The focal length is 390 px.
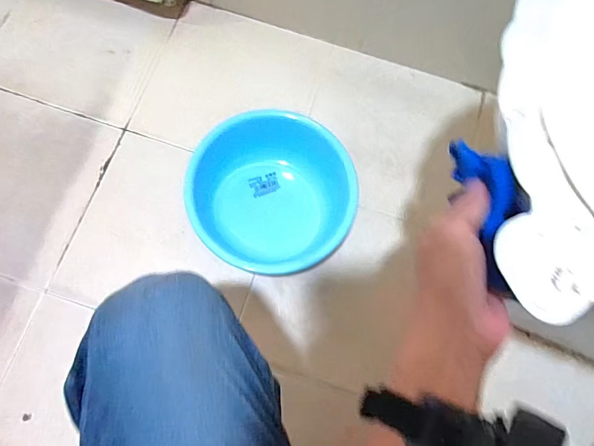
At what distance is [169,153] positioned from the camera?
689 mm

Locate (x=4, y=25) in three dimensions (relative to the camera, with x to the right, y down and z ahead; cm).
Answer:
(-59.1, -39.8, 77.2)

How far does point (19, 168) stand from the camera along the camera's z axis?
68.2 cm

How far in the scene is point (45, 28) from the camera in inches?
30.33

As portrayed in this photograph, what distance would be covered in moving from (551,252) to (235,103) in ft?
2.105

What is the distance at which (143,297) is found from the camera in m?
0.274

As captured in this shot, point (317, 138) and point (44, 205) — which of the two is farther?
point (44, 205)

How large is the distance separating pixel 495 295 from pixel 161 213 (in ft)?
1.763

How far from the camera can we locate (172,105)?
75.0cm

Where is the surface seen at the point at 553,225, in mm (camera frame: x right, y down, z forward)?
(162, 2, 255)

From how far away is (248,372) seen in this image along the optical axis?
292mm

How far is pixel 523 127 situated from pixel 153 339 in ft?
0.938

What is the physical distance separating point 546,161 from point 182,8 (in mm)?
779

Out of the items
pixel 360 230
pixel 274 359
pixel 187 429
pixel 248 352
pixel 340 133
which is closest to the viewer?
pixel 187 429

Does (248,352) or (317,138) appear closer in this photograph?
(248,352)

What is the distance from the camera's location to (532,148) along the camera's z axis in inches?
10.48

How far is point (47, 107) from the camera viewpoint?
2.295ft

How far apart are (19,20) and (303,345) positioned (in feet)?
2.767

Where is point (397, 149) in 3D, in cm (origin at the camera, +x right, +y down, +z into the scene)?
(18.3, -13.4, 72.6)

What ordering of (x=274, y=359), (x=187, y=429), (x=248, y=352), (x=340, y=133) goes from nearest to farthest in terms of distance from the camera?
1. (x=187, y=429)
2. (x=248, y=352)
3. (x=274, y=359)
4. (x=340, y=133)

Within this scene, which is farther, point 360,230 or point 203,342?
point 360,230

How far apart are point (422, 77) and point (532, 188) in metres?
0.592

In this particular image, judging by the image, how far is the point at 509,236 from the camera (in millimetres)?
256
